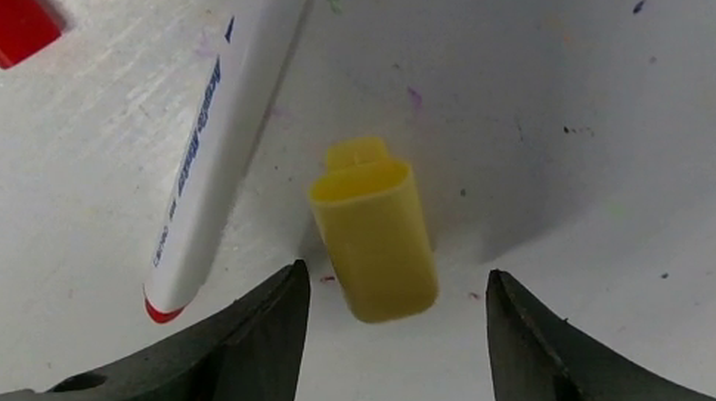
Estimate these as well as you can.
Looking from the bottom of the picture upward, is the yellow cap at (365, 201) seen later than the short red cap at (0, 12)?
no
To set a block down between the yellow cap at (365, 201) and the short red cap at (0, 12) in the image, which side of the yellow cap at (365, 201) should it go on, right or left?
left
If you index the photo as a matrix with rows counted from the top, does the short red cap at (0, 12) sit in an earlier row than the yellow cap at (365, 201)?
yes
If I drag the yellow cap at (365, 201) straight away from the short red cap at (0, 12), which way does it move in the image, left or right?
right
